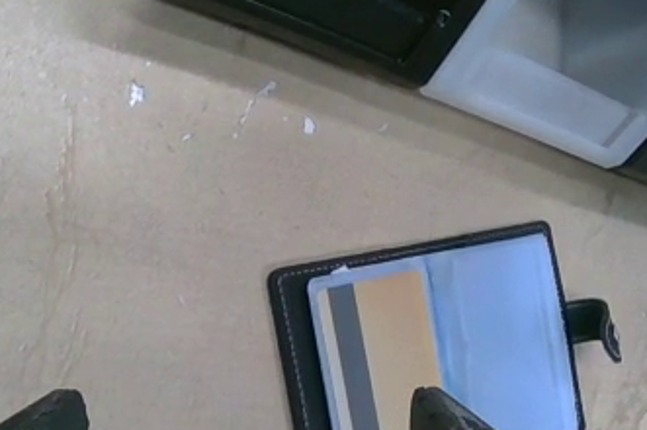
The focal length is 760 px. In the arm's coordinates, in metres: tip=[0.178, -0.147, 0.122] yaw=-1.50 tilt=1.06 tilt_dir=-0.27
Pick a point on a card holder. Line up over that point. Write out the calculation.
Card holder: at (587, 319)
Where the gripper would land: (78, 396)
Gap right in the image ~ 0.238 m
Gap up in the image ~ 0.033 m
Image right, in the arm's axes = (cos(yaw), sin(yaw)) = (cos(-1.50), sin(-1.50)) = (0.071, -0.997)
Image up, in the arm's axes = (-sin(yaw), cos(yaw)) = (0.997, 0.071)
Move = gap right * image right + gap up * image up = 0.238 * (0.071, -0.997) + 0.033 * (0.997, 0.071) = (0.050, -0.235) m
Target = tip + move = (0.178, -0.147) + (0.050, -0.235) = (0.228, -0.382) m
Length of the move = sqrt(0.050**2 + (-0.235)**2) = 0.240 m
Lined up to begin with (within 0.02 m)? 0.240 >= 0.02, so no
